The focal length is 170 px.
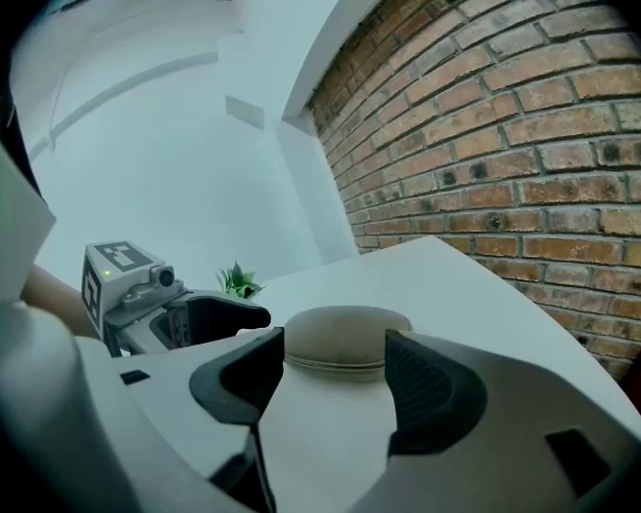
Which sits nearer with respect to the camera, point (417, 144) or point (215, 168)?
point (417, 144)

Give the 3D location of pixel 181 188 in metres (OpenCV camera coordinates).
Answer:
(-0.654, -0.305, 0.623)

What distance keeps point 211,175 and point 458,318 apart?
955 mm

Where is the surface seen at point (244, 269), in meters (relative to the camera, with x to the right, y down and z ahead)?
(-0.351, 0.064, 0.743)

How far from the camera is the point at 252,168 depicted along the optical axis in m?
0.701

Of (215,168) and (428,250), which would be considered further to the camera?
(215,168)

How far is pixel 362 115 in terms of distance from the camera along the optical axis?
17.75 inches

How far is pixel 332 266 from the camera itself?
521mm

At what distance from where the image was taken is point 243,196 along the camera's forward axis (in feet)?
2.323

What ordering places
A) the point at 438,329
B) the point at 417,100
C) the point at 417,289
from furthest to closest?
the point at 417,100 → the point at 417,289 → the point at 438,329

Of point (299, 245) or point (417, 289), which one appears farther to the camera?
point (299, 245)

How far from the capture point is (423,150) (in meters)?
0.346

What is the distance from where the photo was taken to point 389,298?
0.258 m

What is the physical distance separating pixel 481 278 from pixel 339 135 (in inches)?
26.85

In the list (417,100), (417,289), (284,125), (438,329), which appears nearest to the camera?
(438,329)

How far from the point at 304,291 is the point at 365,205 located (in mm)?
436

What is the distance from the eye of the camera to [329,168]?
29.34 inches

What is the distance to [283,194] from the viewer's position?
29.32 inches

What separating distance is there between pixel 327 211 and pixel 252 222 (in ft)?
1.165

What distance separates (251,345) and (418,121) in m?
0.538

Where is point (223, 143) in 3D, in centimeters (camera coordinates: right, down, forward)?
(-47.8, -54.0, 65.2)

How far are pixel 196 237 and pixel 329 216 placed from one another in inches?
24.77

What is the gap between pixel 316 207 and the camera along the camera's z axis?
0.761 metres
